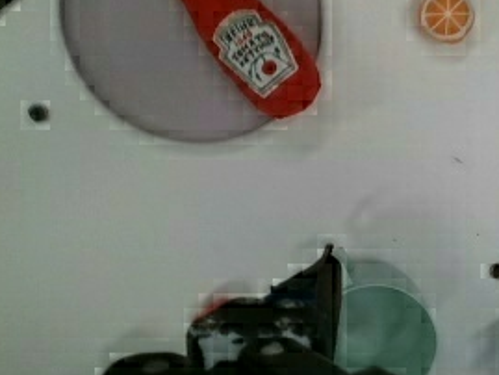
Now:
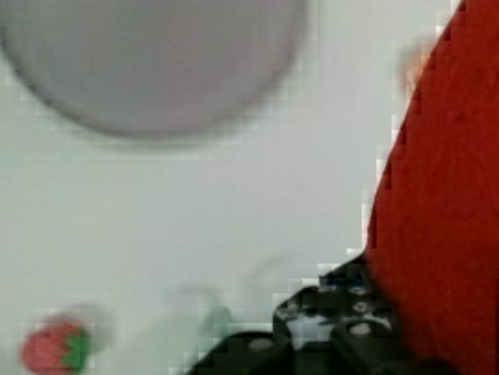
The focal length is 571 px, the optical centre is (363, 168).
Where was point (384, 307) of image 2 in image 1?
on the gripper
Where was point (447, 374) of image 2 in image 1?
on the gripper
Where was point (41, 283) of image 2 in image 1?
out of view
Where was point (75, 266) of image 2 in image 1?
out of view
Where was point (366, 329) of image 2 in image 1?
on the gripper
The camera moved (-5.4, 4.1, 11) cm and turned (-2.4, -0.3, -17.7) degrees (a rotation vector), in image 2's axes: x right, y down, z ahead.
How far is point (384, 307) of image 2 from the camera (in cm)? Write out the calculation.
Match in image 1: it moves with the camera, so can't triangulate
Depth by eye ≈ 12.3 cm
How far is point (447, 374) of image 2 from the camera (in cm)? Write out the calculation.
Match in image 1: it moves with the camera, so can't triangulate
Depth by eye ≈ 8.7 cm
